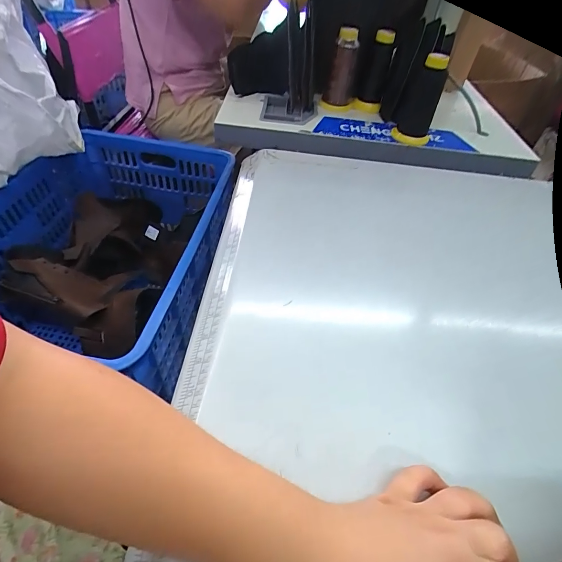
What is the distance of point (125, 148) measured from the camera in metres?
0.817

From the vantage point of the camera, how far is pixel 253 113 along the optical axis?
576mm

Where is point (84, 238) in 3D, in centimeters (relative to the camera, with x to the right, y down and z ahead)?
(-46.3, -10.0, 81.4)

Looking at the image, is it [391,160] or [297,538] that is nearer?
[297,538]

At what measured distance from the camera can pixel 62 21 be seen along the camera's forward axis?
4.371 feet

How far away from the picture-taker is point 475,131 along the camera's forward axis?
2.039 ft

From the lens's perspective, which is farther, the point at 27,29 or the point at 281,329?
the point at 281,329

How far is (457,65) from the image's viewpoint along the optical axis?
718 millimetres

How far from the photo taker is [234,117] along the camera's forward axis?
56.0 centimetres

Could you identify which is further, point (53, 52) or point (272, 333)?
point (272, 333)

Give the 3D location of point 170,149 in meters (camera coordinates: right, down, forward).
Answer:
(-0.259, -0.308, 0.811)

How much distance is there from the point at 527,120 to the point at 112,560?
1866mm

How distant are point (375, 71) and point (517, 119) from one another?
117.1 cm

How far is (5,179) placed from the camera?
2.081 feet

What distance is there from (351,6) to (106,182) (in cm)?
66.5

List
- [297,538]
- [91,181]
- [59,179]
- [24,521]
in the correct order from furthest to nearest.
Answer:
[91,181]
[59,179]
[24,521]
[297,538]

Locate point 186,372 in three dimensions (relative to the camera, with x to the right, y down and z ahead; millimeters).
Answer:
(-85, 83, 312)

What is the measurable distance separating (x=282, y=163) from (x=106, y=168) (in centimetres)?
56.1

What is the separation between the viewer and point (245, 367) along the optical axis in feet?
4.550

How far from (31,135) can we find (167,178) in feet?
0.926

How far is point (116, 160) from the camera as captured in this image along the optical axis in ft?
2.794

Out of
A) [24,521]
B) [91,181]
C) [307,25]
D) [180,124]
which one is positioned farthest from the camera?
[180,124]

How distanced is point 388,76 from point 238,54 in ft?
0.890
